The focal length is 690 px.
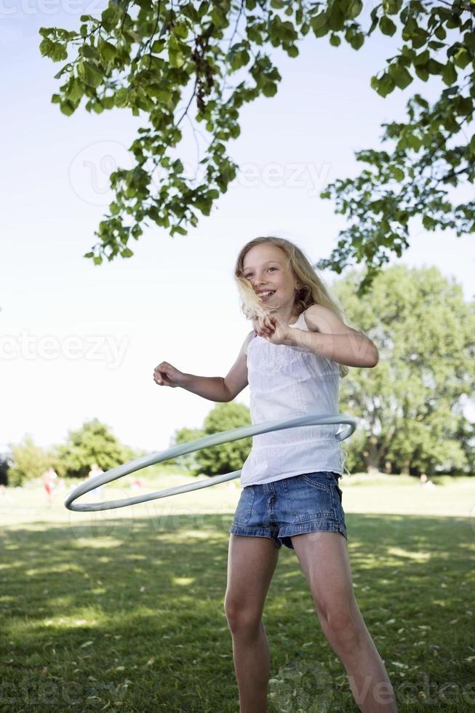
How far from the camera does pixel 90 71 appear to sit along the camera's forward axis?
409 cm

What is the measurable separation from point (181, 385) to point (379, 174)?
5.37 metres

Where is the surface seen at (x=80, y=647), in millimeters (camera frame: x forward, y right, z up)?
(5062, -1156, -2144)

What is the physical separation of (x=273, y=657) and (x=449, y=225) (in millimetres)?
5784

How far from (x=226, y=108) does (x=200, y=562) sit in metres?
6.29

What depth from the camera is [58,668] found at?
4.52 meters

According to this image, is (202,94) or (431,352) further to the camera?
(431,352)

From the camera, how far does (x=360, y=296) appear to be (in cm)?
880

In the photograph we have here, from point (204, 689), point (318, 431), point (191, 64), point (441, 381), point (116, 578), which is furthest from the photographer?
point (441, 381)

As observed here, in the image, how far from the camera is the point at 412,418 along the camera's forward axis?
4950cm

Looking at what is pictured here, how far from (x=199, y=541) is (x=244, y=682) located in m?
10.1

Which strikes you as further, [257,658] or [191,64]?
[191,64]

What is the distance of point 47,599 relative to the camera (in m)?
7.00

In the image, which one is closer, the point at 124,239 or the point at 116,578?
the point at 124,239

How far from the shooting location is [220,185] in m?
5.65

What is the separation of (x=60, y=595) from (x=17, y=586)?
0.88 metres

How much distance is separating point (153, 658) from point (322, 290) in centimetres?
302

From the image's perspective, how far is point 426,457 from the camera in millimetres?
49594

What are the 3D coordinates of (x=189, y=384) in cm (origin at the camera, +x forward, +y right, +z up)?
(340, -24, -14)

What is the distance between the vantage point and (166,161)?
224 inches

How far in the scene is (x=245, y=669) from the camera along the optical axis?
9.68 ft

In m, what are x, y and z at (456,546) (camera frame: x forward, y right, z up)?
(11.91, 3.79, -3.28)

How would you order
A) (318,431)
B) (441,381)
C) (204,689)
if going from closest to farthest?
(318,431) → (204,689) → (441,381)
